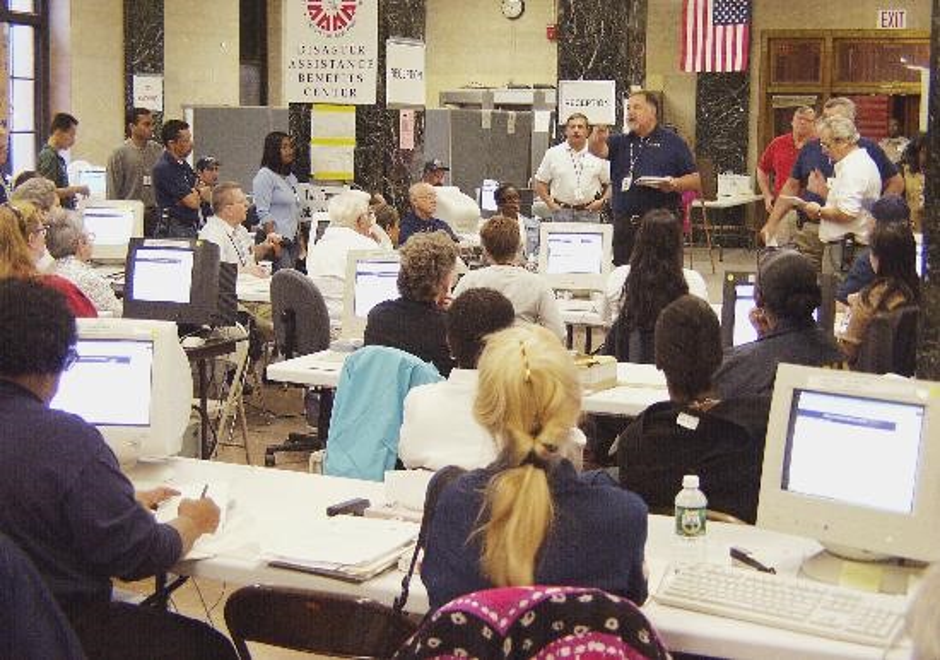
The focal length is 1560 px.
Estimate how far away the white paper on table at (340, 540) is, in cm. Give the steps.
Edge pixels: (270, 537), (411, 542)
Physical size ~ 35.1 cm
Size in pixels = sqrt((411 - 270)**2 + (542 - 537)**2) = 141 px
Depth = focal length * physical size / size in pixels = 1560 * 35.1 / 141 = 388.3 cm
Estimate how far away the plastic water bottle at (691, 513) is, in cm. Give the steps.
Edge pixels: (692, 474), (689, 563)
Physical size ~ 22.1 cm
Size in pixels = sqrt((692 - 689)**2 + (563 - 474)**2) = 89 px
Depth = focal length * physical size / size in pixels = 1560 * 22.1 / 89 = 387.4 cm
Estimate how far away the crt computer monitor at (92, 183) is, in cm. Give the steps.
Edge pixels: (91, 165), (91, 199)
Physical size ~ 30.7 cm
Size in pixels = 199 - 165 = 34 px
Depth = focal length * physical size / size in pixels = 1560 * 30.7 / 34 = 1408.6 cm
